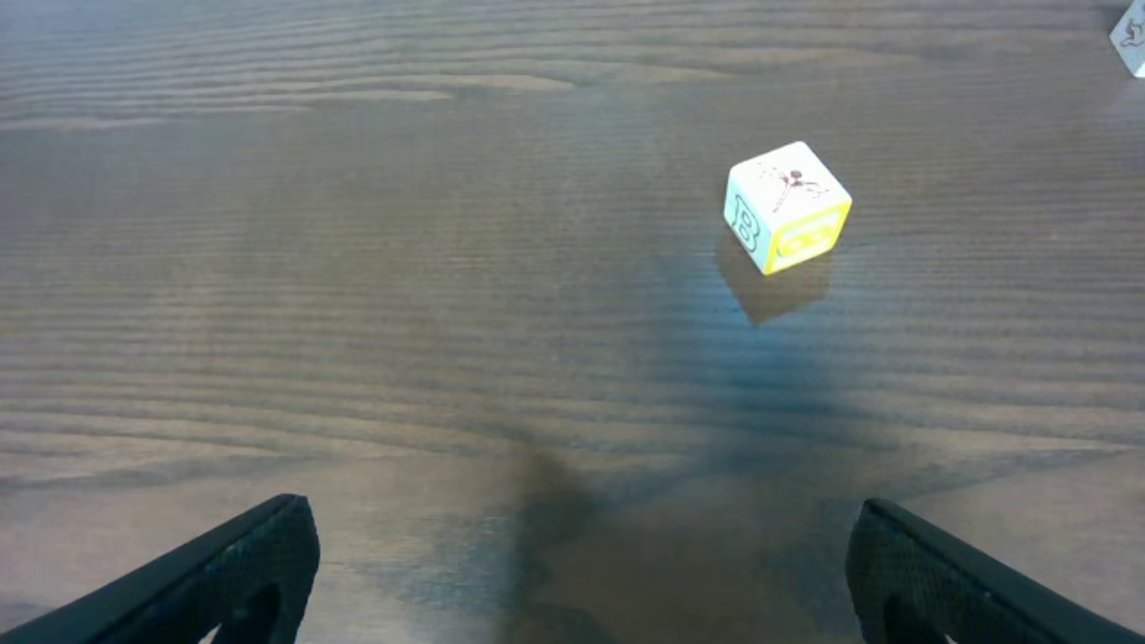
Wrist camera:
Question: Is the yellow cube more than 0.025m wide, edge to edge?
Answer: yep

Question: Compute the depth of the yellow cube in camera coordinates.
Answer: Close to 0.193m.

